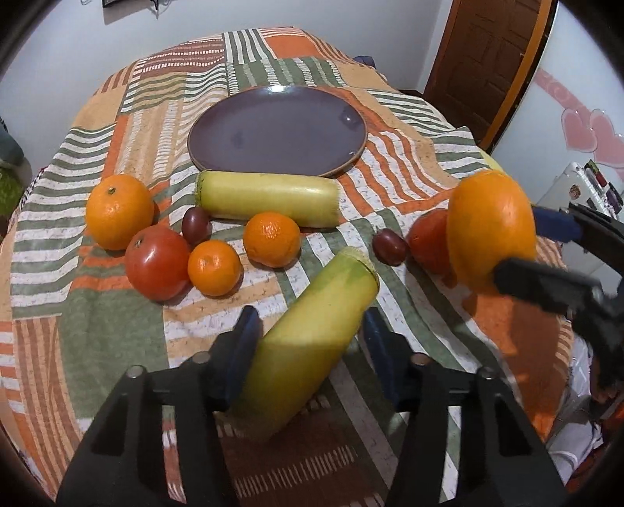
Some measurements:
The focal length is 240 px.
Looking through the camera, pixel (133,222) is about 14.8 cm away.
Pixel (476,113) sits 133.8 cm from the camera.
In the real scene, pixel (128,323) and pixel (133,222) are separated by 7.7 cm, point to point.
